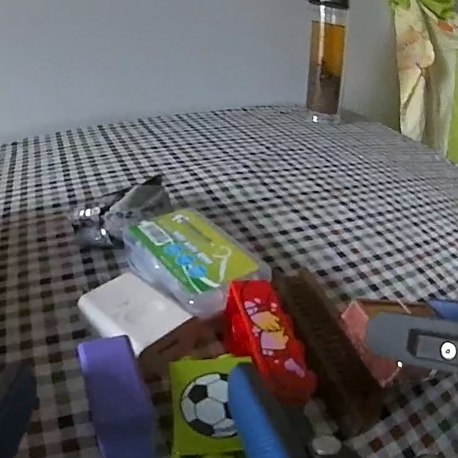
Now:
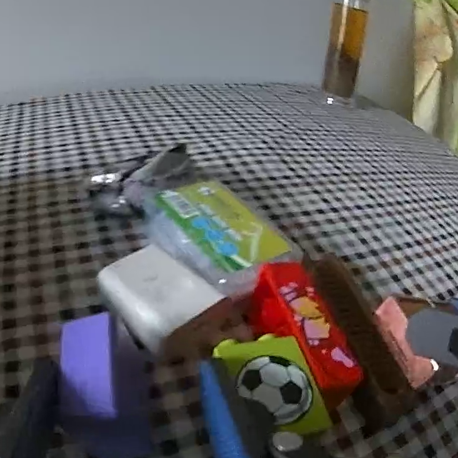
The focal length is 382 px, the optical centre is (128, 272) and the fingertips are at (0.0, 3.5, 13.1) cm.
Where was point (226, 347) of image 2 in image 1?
[182, 364]
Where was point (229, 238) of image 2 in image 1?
[199, 262]
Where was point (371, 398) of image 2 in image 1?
[342, 404]
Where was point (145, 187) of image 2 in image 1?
[123, 219]
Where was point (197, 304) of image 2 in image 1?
[167, 324]
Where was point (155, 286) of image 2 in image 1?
[127, 310]
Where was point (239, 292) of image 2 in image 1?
[209, 311]
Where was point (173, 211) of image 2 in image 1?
[147, 240]
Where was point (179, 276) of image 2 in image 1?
[150, 300]
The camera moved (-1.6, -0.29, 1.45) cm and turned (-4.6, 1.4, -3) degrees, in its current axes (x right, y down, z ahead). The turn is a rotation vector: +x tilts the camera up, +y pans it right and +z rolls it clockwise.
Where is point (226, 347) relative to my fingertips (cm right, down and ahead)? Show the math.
Match in image 1: (182, 364)
Lens distortion: small
With the camera's turn undone = (182, 364) rotated by (4.6, -1.4, 3) degrees = (168, 334)
Parallax in x = 168 - 226 = -58 px
Pixels from centre = 168 - 128 = 40 px
Depth = (focal length * move right - pixels from centre * move ahead) / parallax = (382 * (-1.6) - 40 * 1.45) / (-58) = (-611.2 - 58) / (-58) = -669.2 / (-58) = 11.5 cm
Right of the camera ≈ 3.1 cm
Down from the camera ≈ 2.3 cm
Offset = (right, down, depth) - fingertips = (3.1, 2.3, 11.5) - (0.0, 3.5, 13.1) = (3.1, -1.2, -1.6) cm
Between the fingers? maybe
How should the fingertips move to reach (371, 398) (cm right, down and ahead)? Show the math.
Match in image 1: (342, 404)
Lens distortion: too large to triangulate
Depth ≈ 12.3 cm
Right of the camera ≈ 9.6 cm
Down from the camera ≈ 5.0 cm
Offset = (right, down, depth) - fingertips = (9.6, 5.0, 12.3) - (0.0, 3.5, 13.1) = (9.6, 1.5, -0.8) cm
Between the fingers? no
